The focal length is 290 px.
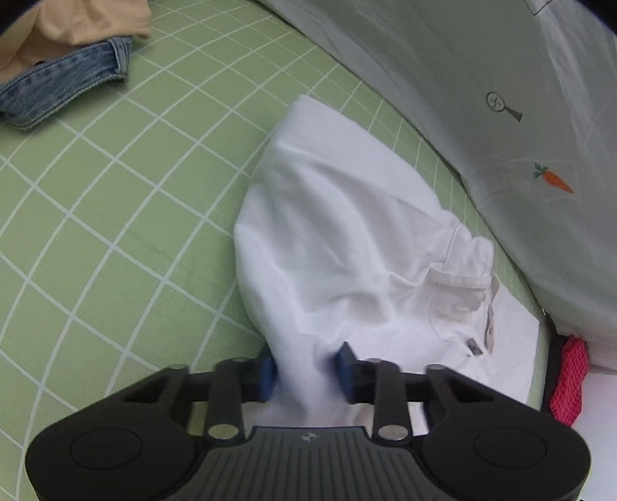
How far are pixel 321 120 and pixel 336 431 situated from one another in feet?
0.54

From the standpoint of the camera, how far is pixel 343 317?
0.474ft

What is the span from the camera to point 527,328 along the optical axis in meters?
0.35

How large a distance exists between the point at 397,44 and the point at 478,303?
1.010 feet

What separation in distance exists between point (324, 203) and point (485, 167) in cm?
33.9

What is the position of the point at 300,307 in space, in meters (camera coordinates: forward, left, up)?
(0.141, 0.004, -0.014)

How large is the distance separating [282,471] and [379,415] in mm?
31

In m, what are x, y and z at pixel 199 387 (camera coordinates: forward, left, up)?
(0.089, 0.037, -0.037)

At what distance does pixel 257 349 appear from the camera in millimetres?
174

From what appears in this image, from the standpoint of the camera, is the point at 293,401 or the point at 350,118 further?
the point at 350,118

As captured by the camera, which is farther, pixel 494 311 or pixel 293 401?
pixel 494 311

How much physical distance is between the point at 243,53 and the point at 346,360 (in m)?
0.28

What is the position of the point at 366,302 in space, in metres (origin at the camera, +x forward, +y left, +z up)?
(0.150, -0.031, -0.012)

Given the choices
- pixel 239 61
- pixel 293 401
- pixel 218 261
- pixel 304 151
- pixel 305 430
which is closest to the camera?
pixel 305 430

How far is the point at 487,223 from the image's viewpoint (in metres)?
0.41

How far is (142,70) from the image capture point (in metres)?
0.16

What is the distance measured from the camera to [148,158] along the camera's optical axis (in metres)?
0.16

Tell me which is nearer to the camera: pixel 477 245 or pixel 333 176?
pixel 333 176

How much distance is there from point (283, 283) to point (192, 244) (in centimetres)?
6.7

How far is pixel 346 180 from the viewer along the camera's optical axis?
0.485 feet

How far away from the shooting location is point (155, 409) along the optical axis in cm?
6.4

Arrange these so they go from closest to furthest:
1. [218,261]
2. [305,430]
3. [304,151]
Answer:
[305,430] < [304,151] < [218,261]

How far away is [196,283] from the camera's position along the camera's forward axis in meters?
0.16
